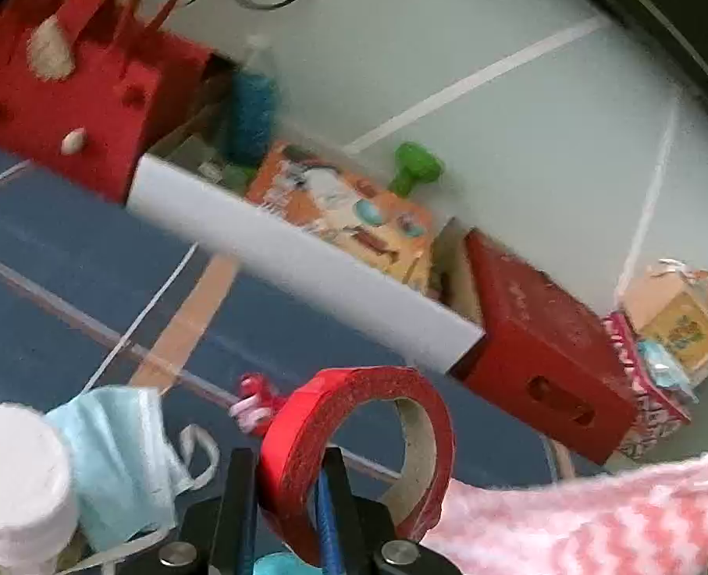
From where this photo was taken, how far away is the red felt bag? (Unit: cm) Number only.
40.6
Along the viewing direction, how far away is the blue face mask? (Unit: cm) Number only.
22.1
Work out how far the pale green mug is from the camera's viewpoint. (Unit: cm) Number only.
not found
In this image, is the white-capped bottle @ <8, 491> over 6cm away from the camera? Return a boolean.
true
